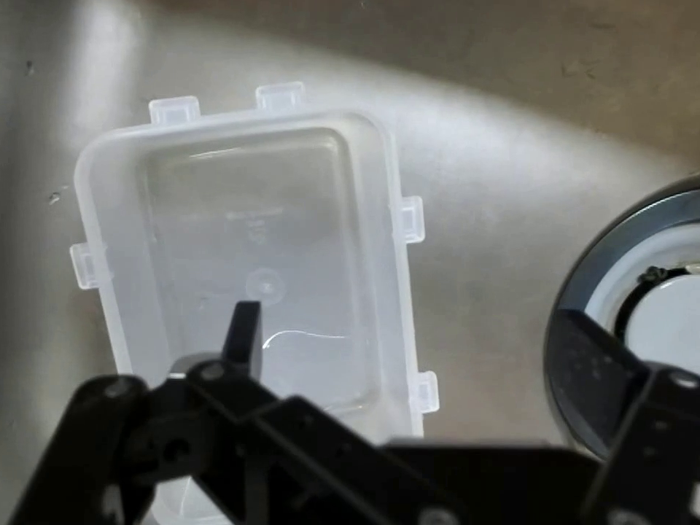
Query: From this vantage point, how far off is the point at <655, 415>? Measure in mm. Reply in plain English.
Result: The point at <655, 415> sits about 100mm away.
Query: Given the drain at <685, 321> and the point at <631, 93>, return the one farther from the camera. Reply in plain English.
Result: I'd go with the drain at <685, 321>.
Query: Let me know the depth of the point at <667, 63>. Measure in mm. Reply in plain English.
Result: Close to 284mm.
